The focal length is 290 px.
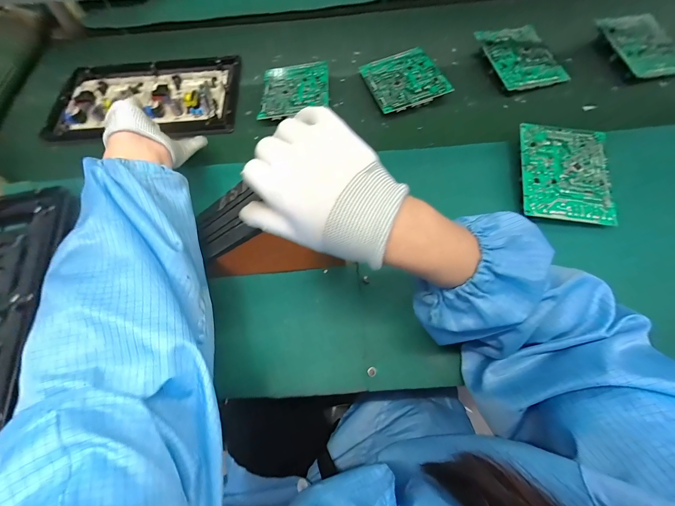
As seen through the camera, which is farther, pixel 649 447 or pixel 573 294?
pixel 573 294

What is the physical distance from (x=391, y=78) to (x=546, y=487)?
0.560 metres

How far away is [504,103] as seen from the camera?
48.7 cm

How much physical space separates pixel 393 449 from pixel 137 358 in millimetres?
287

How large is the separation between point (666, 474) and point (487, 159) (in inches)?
14.88

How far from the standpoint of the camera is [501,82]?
1.590ft

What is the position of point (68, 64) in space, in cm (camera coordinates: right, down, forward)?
(-54.4, -38.1, 58.1)

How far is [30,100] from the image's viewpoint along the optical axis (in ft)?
1.844

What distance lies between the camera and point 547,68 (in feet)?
1.623

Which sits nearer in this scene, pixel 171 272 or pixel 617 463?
pixel 617 463

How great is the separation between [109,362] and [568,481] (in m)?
0.323

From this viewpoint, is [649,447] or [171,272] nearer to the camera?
[649,447]

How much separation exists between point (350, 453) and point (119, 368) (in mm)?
362

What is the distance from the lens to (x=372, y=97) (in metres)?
0.499

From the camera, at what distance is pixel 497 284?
223mm

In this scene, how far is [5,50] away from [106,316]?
0.746 meters

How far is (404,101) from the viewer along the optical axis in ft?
1.558

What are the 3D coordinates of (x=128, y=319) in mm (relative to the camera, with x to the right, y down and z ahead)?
(-155, 49, 214)

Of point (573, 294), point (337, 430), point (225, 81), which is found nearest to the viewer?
point (573, 294)

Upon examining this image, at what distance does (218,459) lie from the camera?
0.218 meters

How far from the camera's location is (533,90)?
19.64 inches

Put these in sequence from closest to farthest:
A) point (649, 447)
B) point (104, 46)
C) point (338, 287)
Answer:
1. point (649, 447)
2. point (338, 287)
3. point (104, 46)

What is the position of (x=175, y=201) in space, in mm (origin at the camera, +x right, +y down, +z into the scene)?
(-170, -54, 301)
